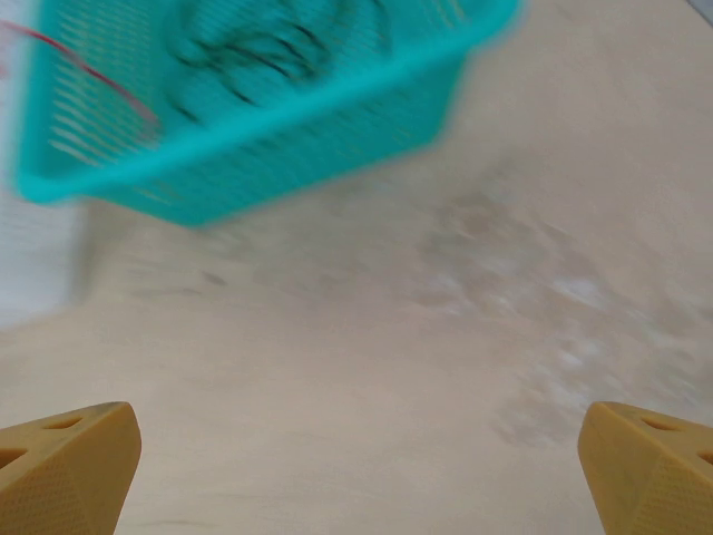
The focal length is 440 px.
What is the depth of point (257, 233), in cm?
29.8
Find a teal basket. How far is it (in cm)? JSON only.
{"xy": [259, 125], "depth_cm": 19.2}
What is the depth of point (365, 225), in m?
0.282
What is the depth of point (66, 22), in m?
0.284
